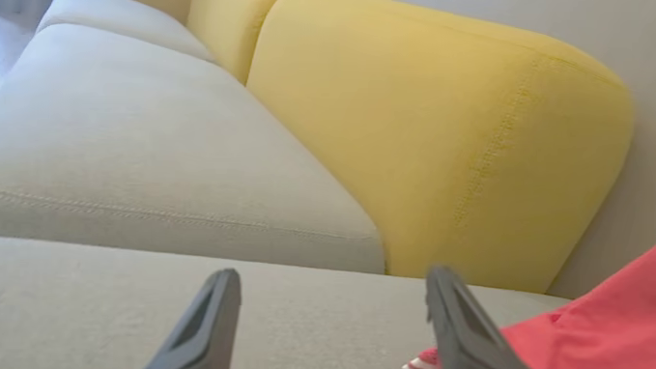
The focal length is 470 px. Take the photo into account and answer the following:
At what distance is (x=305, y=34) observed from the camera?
1.237m

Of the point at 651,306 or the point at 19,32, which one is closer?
the point at 651,306

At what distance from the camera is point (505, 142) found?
64.8cm

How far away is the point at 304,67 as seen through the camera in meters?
1.203

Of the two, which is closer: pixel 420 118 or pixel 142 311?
pixel 142 311

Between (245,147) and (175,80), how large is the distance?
14.78 inches

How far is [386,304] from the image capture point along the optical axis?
42.1 cm

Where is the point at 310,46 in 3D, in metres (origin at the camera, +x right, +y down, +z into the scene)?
(-0.042, -0.332, 1.198)

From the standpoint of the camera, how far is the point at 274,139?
2.987 feet

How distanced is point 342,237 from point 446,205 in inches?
6.26

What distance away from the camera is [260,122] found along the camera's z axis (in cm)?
99.2

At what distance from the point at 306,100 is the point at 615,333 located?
93.9 centimetres

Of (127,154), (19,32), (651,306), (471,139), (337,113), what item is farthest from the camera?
(19,32)

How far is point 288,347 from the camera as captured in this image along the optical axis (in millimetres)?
311

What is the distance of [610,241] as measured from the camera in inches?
30.43

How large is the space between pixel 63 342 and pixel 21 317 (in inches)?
1.29

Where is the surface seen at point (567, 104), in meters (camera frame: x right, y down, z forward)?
(0.325, -0.107, 0.653)

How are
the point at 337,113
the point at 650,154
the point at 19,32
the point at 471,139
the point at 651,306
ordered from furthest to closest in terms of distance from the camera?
the point at 19,32
the point at 337,113
the point at 650,154
the point at 471,139
the point at 651,306

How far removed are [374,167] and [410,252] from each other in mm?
181

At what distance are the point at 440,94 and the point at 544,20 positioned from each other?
1.372ft

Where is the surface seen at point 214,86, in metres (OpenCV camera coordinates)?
(-0.268, -0.230, 1.158)

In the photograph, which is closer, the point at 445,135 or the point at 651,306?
the point at 651,306

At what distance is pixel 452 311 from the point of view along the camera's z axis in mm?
87
